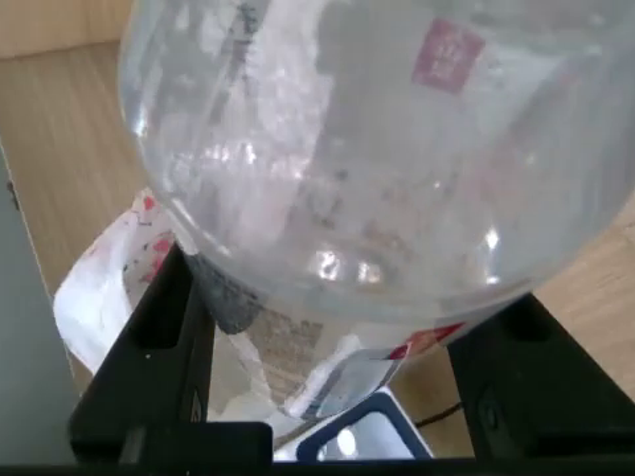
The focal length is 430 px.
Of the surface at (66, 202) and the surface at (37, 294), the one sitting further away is the surface at (37, 294).
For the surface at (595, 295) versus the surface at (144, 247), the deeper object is the surface at (595, 295).
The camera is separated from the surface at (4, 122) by 478 mm.
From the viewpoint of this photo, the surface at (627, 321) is 439 mm away.
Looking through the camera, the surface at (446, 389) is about 446 mm away.
